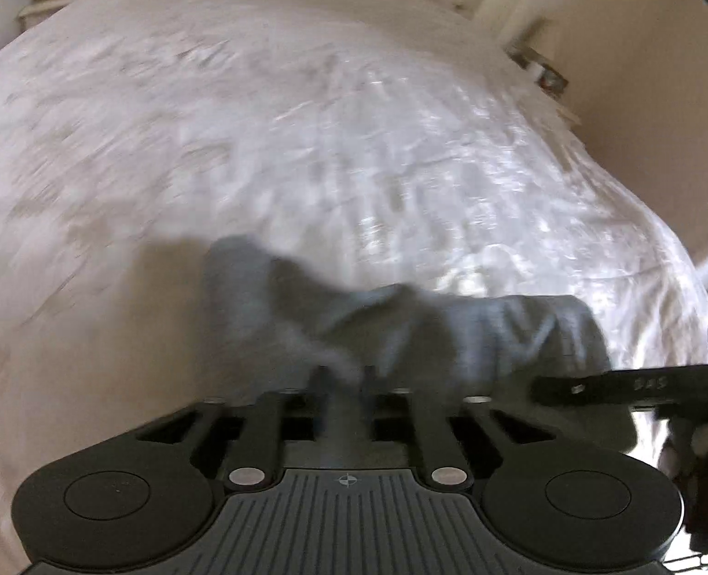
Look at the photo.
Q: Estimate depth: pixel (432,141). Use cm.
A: 46.7cm.
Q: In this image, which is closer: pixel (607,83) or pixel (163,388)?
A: Pixel (163,388).
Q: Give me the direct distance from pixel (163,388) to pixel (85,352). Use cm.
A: 6.4cm.
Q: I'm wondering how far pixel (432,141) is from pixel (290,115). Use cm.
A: 21.4cm.
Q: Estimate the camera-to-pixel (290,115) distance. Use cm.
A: 38.0cm.
